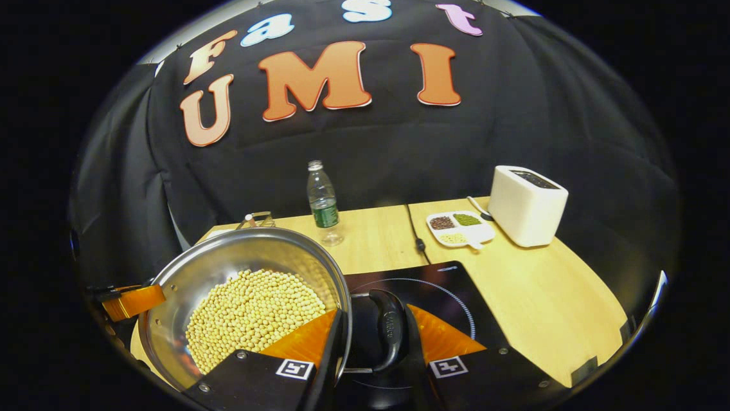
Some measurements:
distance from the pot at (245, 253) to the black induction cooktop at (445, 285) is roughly 29.1 centimetres
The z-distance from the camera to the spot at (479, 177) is 74.5 centimetres.
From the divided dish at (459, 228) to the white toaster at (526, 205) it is 19.2 centimetres.
